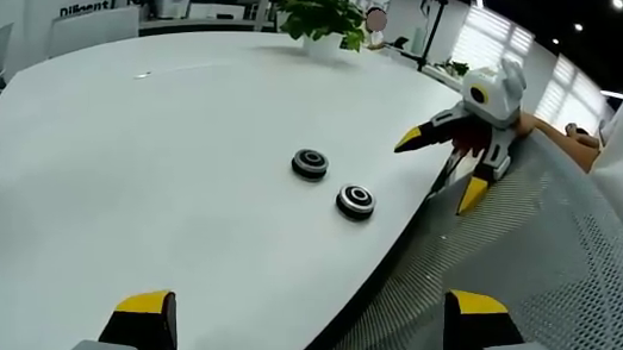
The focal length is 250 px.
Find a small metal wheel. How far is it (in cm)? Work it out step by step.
Location: (356, 202)
Edge pixels: (338, 193), (372, 210)
Size in the image = √((372 - 338)² + (210 - 193)²) = 38 px
Real size ≈ 4.1 cm
Depth = focal length × real size / size in the image = 250 × 4.1 / 38 = 27.0 cm
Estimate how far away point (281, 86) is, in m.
0.54
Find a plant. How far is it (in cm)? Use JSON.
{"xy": [319, 14], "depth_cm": 76.1}
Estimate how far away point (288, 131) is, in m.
0.38
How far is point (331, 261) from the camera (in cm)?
21.7
